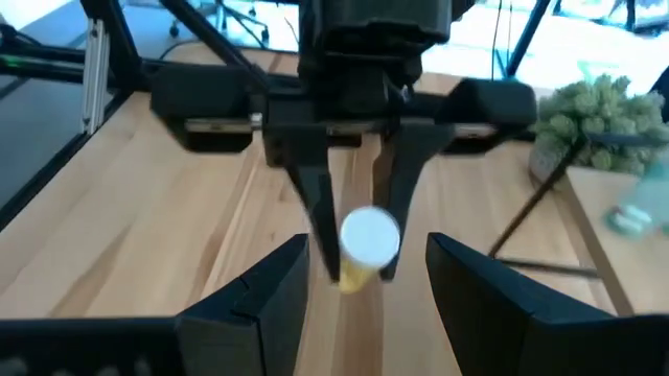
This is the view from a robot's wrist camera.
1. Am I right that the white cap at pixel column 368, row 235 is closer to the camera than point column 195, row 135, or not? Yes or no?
Yes.
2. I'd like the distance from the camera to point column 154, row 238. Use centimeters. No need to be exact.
36 cm.
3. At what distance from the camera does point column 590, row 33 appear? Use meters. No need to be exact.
2.85 m.
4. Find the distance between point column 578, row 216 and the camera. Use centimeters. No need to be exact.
24 cm.
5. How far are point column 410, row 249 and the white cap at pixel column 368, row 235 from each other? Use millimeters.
242 mm.
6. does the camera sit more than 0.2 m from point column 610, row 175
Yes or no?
Yes.
